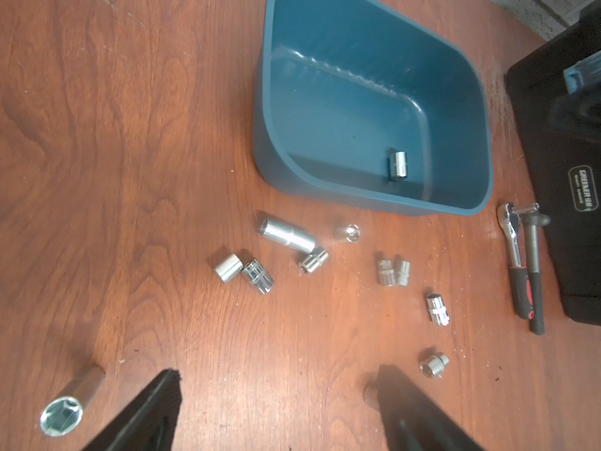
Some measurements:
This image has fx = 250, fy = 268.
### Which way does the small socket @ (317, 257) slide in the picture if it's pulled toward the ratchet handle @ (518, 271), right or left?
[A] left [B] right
[B] right

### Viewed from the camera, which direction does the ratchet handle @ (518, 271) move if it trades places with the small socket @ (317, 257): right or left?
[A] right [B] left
[B] left

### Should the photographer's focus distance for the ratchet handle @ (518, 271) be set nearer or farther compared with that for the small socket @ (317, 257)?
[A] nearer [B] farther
[B] farther

